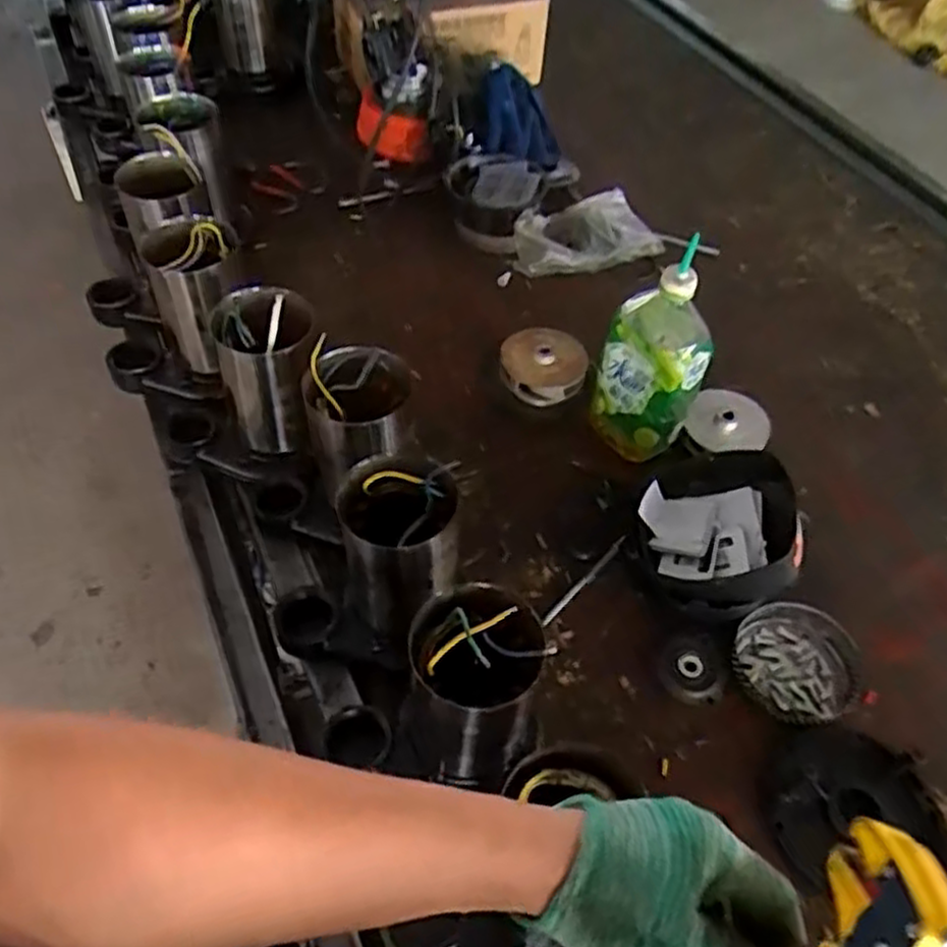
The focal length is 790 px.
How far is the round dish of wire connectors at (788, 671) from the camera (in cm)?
69.2
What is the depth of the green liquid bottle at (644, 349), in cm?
77.9
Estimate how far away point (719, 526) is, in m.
0.674
